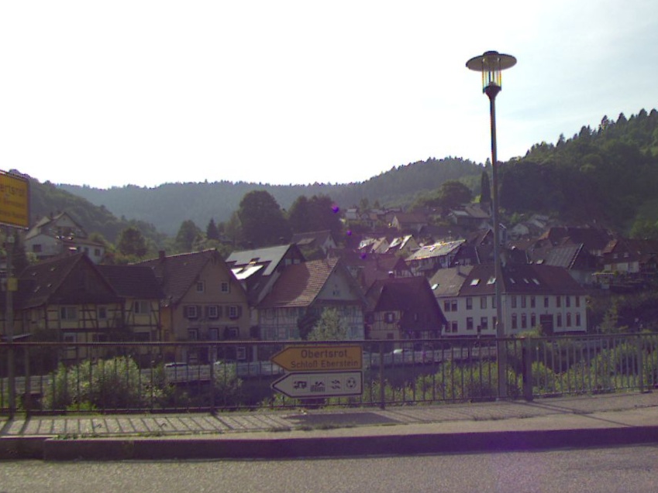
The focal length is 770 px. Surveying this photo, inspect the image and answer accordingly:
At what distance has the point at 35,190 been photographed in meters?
10.3

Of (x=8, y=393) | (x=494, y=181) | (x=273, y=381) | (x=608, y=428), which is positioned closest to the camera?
(x=608, y=428)

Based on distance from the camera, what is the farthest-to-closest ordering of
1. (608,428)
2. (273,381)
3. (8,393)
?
1. (8,393)
2. (273,381)
3. (608,428)

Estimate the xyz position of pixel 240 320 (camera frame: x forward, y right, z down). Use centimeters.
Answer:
(7969, -896, 734)

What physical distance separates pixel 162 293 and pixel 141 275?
264 centimetres

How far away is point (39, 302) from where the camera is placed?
65.6 m

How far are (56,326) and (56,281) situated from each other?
12.3 feet

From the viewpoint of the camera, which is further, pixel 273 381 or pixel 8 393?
pixel 8 393

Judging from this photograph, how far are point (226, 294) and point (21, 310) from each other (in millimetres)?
19011

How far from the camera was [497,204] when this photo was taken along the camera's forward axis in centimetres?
1137

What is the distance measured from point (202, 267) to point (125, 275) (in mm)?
7856

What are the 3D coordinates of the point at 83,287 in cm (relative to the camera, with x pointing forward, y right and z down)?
(6823, -2103, 353)

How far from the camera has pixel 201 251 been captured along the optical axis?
79581mm

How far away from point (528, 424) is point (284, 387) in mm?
3277

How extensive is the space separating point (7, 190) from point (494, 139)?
21.8 ft

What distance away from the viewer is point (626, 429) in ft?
27.2

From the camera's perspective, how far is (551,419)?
8.62 m

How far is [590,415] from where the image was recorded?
8.83 meters

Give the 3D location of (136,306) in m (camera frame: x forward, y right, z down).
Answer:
(71.21, -17.31, 5.34)

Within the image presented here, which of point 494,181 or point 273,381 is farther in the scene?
point 494,181

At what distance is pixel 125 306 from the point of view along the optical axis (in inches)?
2770

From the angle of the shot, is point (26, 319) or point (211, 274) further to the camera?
point (211, 274)

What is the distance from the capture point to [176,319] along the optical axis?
75.5m
